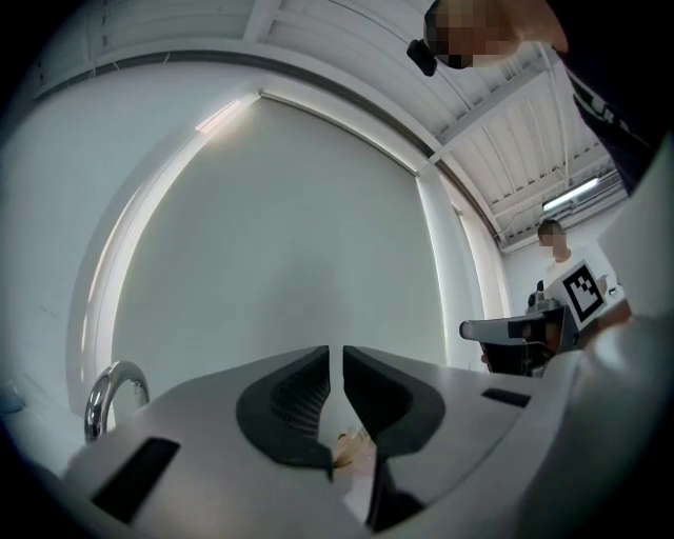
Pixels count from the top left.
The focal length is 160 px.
Question: Can you tell if the point at (358, 403) is more than 4 centimetres away from the camera? Yes or no?
Answer: Yes

Question: Can you tell if the point at (466, 246) is more than 70 centimetres away from the camera? Yes or no?
Answer: Yes

Question: Can you tell if the point at (302, 173) is more than 130 centimetres away from the camera? Yes or no?
Answer: No

Question: Can you tell if the point at (459, 322) is more than 200 centimetres away from the camera? Yes or no?
Answer: No

Question: Can you tell if the point at (202, 340) is more than 80 centimetres away from the camera? Yes or no?
Answer: No

